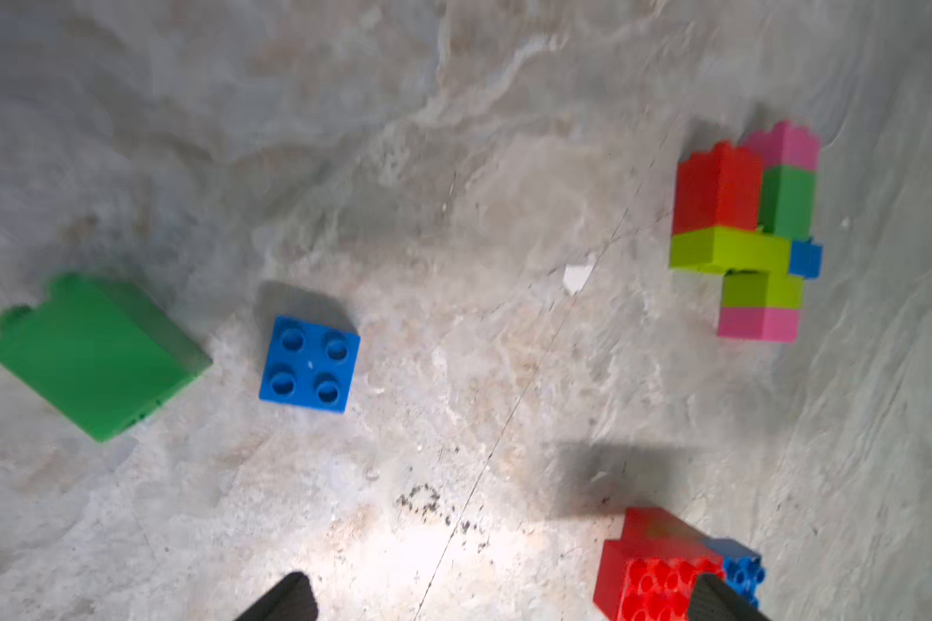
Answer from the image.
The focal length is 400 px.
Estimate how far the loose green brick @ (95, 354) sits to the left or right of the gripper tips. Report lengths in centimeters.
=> 12.8 centimeters left.
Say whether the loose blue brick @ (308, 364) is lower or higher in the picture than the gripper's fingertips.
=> Higher.
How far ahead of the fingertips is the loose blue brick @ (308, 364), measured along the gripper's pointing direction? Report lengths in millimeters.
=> About 79 millimeters.
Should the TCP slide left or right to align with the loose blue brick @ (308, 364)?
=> Left.
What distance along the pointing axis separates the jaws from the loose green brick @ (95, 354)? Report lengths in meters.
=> About 0.050 meters.
